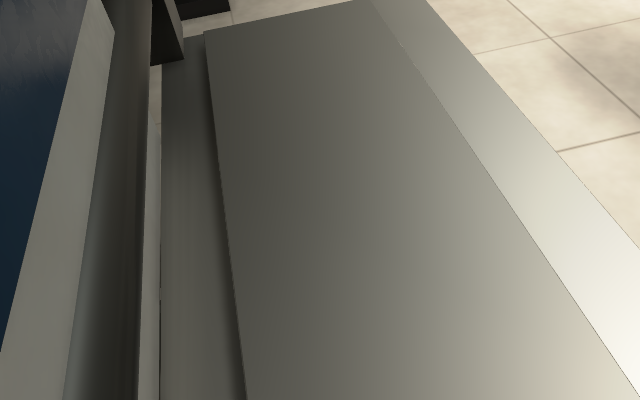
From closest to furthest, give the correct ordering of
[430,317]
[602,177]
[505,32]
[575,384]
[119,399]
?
1. [119,399]
2. [575,384]
3. [430,317]
4. [602,177]
5. [505,32]

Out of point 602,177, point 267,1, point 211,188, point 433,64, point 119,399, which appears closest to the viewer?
point 119,399

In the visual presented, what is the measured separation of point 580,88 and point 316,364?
5.250ft

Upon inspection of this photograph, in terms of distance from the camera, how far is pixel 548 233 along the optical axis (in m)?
0.65

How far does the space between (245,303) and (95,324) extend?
211 millimetres

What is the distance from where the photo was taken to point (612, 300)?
576 millimetres

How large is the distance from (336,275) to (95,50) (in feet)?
1.34

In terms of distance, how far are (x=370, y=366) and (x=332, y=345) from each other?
0.05 metres

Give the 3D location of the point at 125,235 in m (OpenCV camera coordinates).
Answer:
(-0.191, 0.035, 0.490)

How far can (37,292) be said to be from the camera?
35.3cm

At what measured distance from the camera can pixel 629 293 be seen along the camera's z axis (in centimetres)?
57.9

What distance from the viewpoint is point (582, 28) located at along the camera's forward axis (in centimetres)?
198.3

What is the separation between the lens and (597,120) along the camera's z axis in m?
1.60

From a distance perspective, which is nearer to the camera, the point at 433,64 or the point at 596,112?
the point at 433,64

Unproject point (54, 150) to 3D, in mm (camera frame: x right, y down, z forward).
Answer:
(-231, -43, 435)

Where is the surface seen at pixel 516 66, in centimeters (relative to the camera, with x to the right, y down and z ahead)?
(73.0, -49.6, 185.5)

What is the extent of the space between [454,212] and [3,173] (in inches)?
19.93

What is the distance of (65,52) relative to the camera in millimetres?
466

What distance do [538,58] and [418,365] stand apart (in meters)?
1.69

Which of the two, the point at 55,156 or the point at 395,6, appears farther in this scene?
the point at 395,6

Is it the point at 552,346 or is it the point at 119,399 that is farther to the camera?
the point at 552,346

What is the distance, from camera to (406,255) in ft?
2.01

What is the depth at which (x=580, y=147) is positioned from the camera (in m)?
1.53
